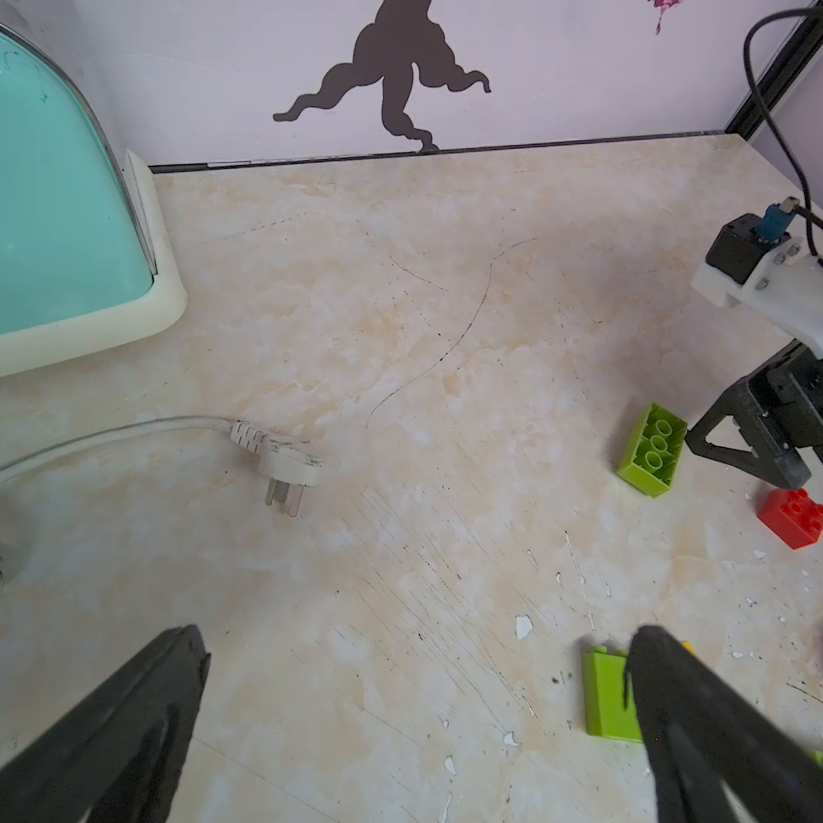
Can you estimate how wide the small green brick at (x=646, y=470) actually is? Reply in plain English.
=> It's about 4.1 centimetres across.
